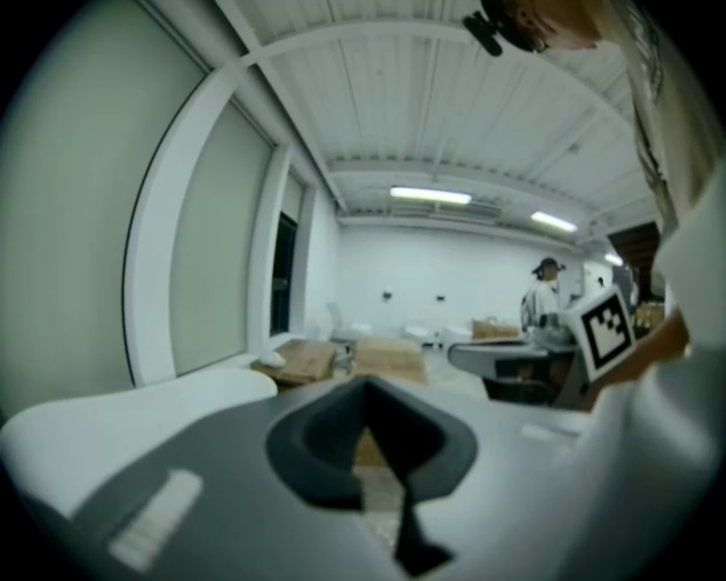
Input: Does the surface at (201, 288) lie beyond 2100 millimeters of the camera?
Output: No
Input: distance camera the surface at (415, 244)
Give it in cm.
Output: 356.2 centimeters
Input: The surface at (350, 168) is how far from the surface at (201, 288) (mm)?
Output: 2183 millimeters
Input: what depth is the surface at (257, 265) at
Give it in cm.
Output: 143.7 centimeters
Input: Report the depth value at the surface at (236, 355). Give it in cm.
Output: 130.4 centimeters
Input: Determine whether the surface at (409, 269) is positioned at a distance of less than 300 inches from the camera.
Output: Yes
